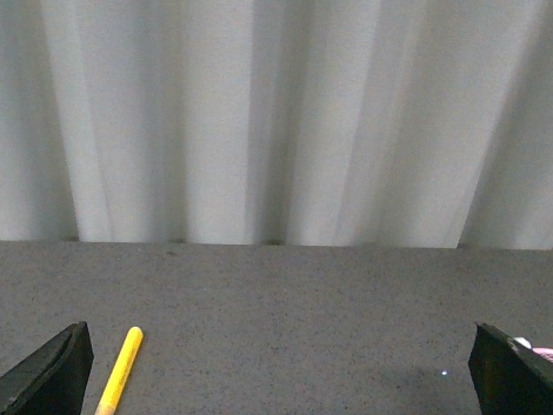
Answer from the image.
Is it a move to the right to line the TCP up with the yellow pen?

No

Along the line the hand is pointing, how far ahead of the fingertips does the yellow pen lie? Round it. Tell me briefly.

About 21 centimetres along the axis.

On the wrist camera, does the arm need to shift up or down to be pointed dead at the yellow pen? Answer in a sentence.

Shift down, then it points at the yellow pen.

